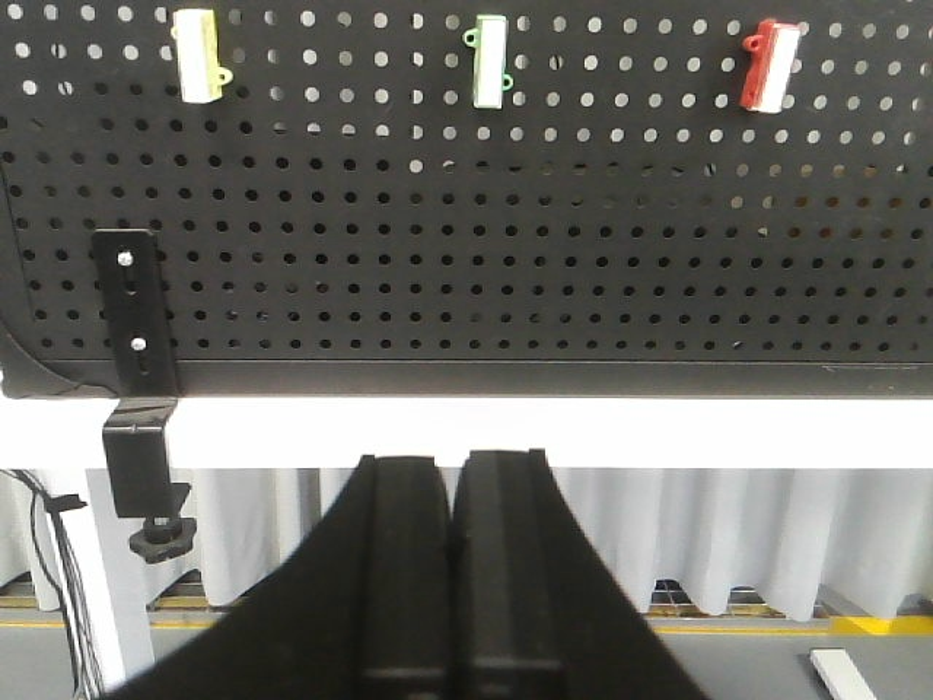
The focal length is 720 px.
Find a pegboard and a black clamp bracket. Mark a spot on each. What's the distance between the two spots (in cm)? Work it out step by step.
Pegboard: at (620, 232), depth ≈ 36.4 cm
Black clamp bracket: at (147, 495), depth ≈ 37.9 cm
Gap across the image ≈ 28.0 cm
Depth gap = 37.9 - 36.4 = 1.5 cm
Straight-line distance = sqrt(gap across the image^2 + depth gap^2) = sqrt(28.0^2 + 1.5^2) = 28.0 cm
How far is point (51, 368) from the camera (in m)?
0.386
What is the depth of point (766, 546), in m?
1.372
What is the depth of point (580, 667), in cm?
6.7
